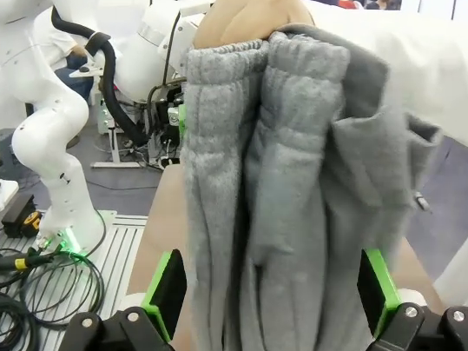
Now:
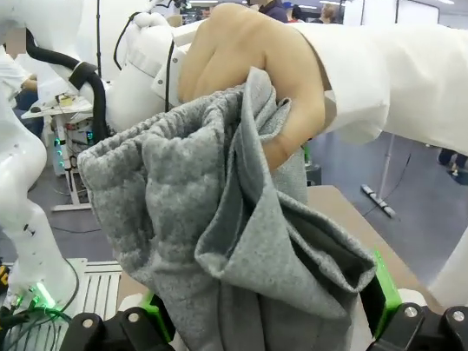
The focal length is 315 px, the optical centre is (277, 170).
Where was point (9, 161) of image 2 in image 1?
[51, 115]
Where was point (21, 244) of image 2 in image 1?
[55, 191]
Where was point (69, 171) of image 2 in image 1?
[112, 130]
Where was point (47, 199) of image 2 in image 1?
[87, 155]
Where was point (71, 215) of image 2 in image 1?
[110, 173]
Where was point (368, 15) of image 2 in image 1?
[425, 3]
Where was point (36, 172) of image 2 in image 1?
[77, 128]
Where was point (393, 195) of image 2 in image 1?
[428, 187]
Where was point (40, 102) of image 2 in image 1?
[89, 63]
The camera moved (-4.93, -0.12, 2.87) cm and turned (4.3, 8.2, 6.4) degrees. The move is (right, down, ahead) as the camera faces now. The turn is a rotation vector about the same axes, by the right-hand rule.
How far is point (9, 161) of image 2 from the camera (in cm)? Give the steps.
In image 1: (51, 115)
Lens distortion: too large to triangulate
Depth by eye ≈ 45.2 cm
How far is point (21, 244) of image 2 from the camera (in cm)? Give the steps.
In image 1: (55, 191)
Lens distortion: too large to triangulate
Depth by eye ≈ 49.3 cm
